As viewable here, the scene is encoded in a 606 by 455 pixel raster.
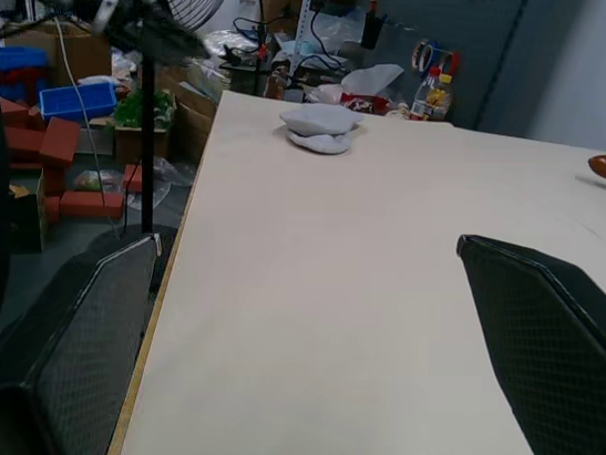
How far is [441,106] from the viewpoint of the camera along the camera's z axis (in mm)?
1140

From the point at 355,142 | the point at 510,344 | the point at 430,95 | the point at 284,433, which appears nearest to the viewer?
the point at 510,344

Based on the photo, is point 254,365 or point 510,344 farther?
point 254,365

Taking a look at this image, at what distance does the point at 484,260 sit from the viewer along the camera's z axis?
0.315ft

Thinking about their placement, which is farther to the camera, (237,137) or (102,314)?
(237,137)

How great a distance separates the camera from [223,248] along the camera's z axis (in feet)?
0.972

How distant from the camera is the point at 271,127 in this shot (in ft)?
1.901

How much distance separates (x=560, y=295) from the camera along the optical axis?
7.1 cm

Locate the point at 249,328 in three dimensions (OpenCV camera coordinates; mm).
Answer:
(-28, 53, 231)

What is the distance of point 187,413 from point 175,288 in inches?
3.37

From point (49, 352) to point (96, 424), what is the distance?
2.0 centimetres

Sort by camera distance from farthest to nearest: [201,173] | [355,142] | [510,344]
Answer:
1. [355,142]
2. [201,173]
3. [510,344]

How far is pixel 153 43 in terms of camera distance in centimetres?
36.8

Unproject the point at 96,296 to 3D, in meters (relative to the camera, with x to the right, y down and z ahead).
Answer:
(-0.033, 0.011, 0.070)

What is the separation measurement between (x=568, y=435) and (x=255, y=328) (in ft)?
0.583

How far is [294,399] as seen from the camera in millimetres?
195

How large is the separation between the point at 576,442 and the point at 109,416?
0.074 m

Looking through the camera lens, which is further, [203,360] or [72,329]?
[203,360]

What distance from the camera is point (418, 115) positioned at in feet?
3.876

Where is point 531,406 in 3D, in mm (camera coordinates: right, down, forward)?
(40, 31, 78)

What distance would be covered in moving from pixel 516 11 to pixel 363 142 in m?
0.648

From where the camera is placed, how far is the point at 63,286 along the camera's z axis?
68 mm

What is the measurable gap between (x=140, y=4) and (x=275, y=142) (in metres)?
0.219
